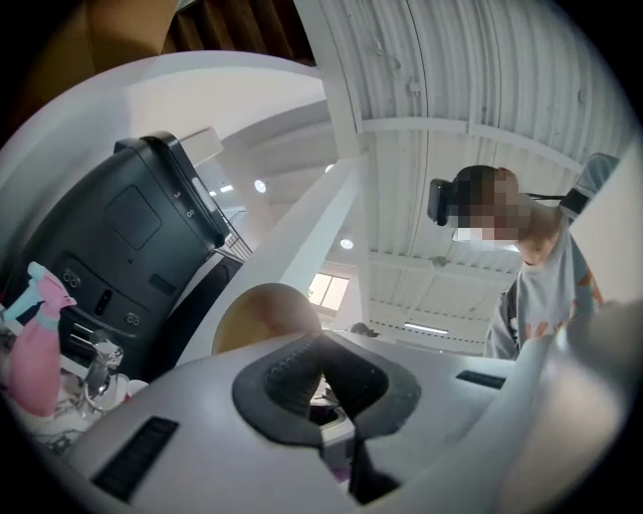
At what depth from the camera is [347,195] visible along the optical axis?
1.00 m

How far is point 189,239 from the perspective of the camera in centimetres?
44.4

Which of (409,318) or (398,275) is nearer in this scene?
(398,275)

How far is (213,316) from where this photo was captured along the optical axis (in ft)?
1.55

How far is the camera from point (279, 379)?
0.212 ft

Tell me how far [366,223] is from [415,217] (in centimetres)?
66.5

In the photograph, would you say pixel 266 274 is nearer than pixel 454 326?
Yes

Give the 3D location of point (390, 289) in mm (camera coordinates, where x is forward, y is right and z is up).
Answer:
(3099, 1526, -692)

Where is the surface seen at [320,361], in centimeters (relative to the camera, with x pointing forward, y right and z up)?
(10.0, 0.1, -7.7)

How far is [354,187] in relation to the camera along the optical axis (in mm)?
1122

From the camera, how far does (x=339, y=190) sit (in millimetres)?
859

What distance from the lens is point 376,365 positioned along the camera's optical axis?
2.39 inches

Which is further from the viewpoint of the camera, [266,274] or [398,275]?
[398,275]

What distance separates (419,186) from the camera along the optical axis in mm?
1444

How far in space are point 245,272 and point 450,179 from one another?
200.5cm

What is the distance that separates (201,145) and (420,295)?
4.09m

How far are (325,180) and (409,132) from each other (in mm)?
1043
